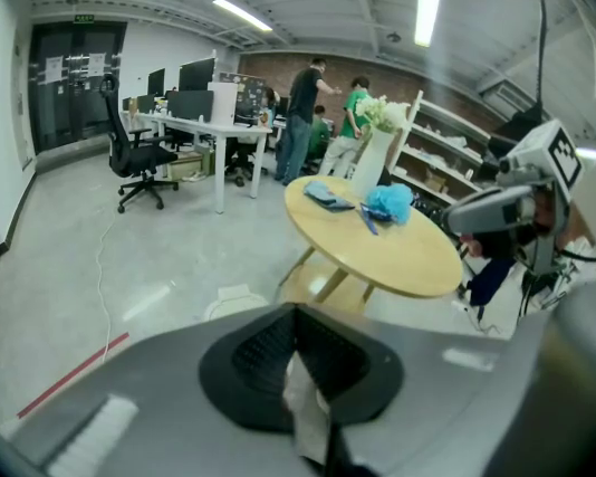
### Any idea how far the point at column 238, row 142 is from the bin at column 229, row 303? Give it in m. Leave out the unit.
2.15

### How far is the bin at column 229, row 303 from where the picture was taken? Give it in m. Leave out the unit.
0.49

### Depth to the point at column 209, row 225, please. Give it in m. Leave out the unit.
1.30

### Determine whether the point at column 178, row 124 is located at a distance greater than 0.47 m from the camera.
yes

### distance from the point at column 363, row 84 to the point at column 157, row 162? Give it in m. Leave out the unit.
2.68

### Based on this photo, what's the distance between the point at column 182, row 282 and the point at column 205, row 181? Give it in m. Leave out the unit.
1.44

